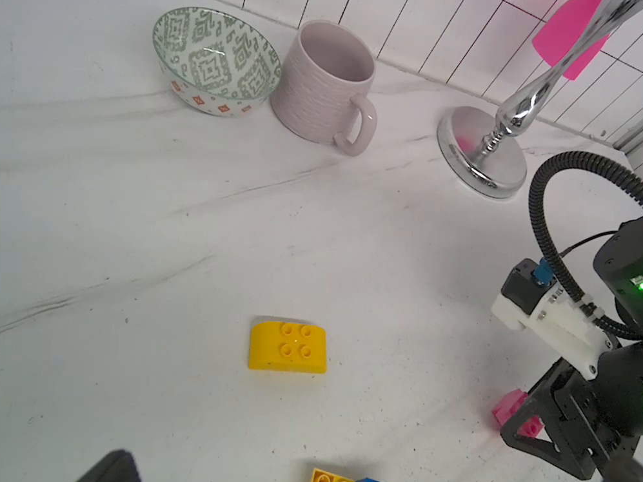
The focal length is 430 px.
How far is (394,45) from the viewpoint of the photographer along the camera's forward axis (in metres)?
0.631

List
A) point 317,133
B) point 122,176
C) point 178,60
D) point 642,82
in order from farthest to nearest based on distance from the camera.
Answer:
point 642,82, point 317,133, point 178,60, point 122,176

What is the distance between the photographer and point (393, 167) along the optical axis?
52.2cm

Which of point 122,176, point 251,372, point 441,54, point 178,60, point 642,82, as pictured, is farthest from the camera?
point 642,82

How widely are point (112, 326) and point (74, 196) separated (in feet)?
0.338

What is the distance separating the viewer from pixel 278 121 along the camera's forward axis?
483 millimetres

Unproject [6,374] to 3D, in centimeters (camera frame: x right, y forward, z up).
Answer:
(-18.8, 29.2, -7.6)

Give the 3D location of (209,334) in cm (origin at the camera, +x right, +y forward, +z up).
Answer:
(-8.2, 34.7, -6.7)

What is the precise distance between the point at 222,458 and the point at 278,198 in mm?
218

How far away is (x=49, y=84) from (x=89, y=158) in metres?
0.078

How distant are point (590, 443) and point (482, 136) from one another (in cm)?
41.5

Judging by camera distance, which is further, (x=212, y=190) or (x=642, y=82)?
(x=642, y=82)

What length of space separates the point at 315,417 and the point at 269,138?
0.264 m

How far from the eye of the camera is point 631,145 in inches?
32.55

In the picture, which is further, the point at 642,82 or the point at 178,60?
the point at 642,82

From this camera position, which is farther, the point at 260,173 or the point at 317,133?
the point at 317,133

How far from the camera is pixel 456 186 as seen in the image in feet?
1.816

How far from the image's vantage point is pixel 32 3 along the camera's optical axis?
0.432 m

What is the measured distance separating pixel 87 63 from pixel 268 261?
23.9 cm

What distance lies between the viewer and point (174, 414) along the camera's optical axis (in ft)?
1.029

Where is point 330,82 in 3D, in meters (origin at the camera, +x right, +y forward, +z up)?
(0.012, 0.428, 0.147)

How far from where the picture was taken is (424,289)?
0.449 meters

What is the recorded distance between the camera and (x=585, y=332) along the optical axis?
0.305 meters
